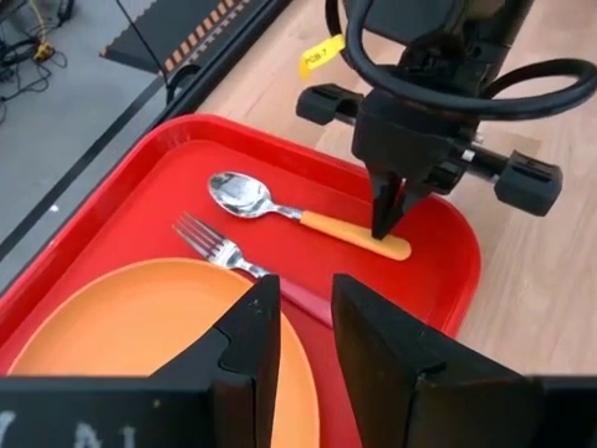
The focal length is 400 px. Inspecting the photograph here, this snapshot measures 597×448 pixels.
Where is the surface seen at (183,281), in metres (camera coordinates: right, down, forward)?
(-0.099, 0.050, 0.340)

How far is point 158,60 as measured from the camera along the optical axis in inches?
79.50

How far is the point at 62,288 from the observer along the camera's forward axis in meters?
0.382

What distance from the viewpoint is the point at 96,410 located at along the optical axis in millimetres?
34

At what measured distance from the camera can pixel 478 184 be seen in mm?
376

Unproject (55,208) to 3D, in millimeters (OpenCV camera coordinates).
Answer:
(-1069, -68, 1686)

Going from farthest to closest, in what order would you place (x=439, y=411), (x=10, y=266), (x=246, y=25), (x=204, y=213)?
(x=10, y=266) → (x=246, y=25) → (x=204, y=213) → (x=439, y=411)

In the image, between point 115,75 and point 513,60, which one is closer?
point 513,60

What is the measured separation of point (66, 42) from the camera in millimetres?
2325

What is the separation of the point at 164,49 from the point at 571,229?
7.063ft

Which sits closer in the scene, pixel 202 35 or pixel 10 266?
pixel 10 266

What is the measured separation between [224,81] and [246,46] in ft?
0.202

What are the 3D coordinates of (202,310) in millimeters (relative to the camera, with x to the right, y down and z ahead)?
(-83, 74, 339)

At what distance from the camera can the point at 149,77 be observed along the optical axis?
202.1 centimetres

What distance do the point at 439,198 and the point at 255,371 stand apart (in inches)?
12.37

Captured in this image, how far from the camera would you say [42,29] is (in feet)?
7.784

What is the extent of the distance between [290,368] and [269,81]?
0.338 m

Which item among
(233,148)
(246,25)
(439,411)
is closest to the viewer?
(439,411)

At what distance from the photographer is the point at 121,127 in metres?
1.867

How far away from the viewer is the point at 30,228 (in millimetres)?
1652

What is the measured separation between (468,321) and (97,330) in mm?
302

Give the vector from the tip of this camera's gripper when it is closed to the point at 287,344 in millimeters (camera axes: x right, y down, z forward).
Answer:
(-11, 70, 192)

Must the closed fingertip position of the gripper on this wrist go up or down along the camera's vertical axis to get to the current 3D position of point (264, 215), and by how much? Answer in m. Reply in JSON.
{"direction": "up", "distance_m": 0.028}

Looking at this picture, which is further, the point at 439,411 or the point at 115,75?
the point at 115,75

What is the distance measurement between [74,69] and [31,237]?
108.6cm

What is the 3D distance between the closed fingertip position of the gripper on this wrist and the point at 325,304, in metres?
0.230

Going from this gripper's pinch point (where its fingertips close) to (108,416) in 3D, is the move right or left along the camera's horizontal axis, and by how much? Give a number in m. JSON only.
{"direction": "left", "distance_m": 0.019}
